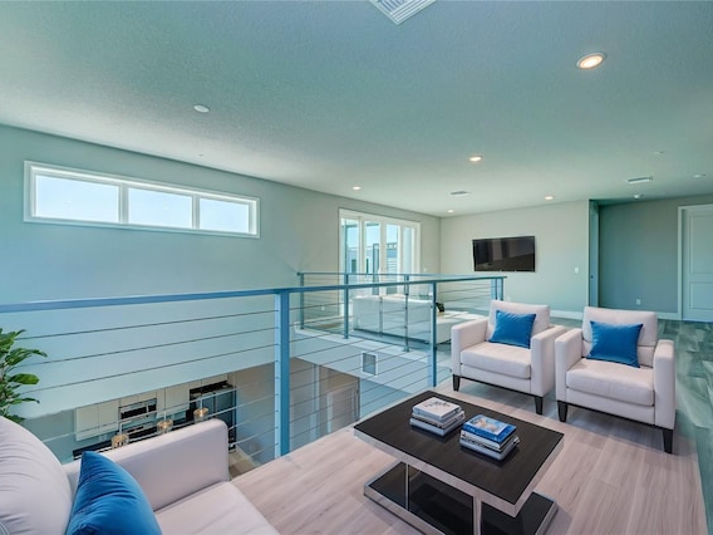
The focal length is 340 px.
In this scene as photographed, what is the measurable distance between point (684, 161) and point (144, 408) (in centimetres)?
840

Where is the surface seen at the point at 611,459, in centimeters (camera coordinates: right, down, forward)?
(157, 117, 207)

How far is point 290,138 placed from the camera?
3664 millimetres

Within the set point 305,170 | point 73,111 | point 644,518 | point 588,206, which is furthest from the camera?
point 588,206

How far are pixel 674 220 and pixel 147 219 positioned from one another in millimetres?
9202

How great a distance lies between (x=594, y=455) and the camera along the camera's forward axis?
6.93 feet

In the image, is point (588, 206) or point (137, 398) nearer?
point (137, 398)

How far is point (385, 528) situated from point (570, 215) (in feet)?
23.8

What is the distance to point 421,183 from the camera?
5.57m

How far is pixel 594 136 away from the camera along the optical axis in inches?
138

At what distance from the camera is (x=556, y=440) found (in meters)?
1.59

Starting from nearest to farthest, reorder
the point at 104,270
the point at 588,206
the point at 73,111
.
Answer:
1. the point at 73,111
2. the point at 104,270
3. the point at 588,206

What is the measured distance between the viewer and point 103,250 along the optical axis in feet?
13.0

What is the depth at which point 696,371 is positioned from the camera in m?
3.61

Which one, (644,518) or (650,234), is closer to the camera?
(644,518)

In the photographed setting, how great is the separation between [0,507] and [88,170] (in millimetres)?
4208

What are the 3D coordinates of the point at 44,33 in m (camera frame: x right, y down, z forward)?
(-1.85, -1.39, 2.09)

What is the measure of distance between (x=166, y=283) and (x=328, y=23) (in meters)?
3.69

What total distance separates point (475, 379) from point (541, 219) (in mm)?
5667

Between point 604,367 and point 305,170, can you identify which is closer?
point 604,367

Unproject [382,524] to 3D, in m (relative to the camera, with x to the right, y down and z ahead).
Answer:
(0.12, 1.21, 1.62)

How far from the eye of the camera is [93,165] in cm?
392

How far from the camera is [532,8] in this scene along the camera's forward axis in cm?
181
